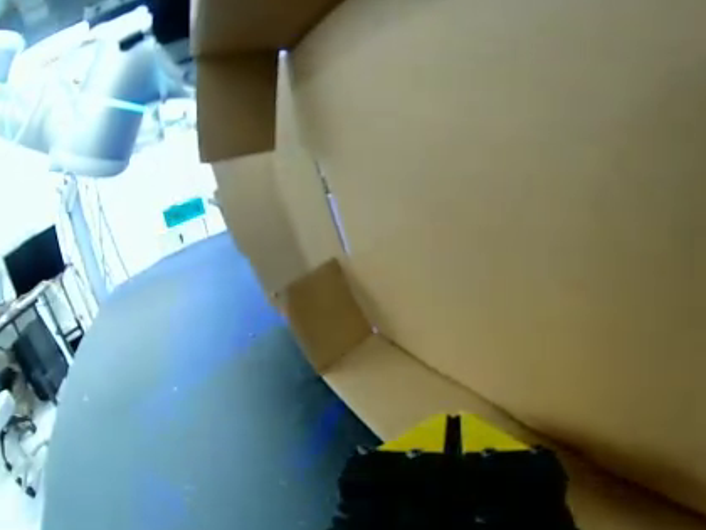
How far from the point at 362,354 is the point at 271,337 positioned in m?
0.070

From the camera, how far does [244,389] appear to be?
0.553 feet

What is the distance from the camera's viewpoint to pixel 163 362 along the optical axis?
21.4cm

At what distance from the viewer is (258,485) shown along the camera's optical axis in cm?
10.9

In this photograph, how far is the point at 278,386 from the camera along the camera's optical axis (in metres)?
0.165

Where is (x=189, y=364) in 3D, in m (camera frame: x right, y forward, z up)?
(-0.110, 0.205, -0.060)

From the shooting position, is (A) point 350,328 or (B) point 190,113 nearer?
(A) point 350,328

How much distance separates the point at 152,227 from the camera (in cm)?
236.9

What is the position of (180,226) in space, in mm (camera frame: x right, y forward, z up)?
(-1338, 2457, 295)

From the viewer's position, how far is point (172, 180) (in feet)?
7.686

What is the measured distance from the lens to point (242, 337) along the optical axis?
22.2cm

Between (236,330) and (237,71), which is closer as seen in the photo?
(237,71)

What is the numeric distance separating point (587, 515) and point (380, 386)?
9.8cm

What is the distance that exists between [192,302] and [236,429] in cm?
20.4

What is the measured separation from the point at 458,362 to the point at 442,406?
0.062 ft

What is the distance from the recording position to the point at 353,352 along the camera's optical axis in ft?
0.578

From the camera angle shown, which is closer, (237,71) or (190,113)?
(237,71)
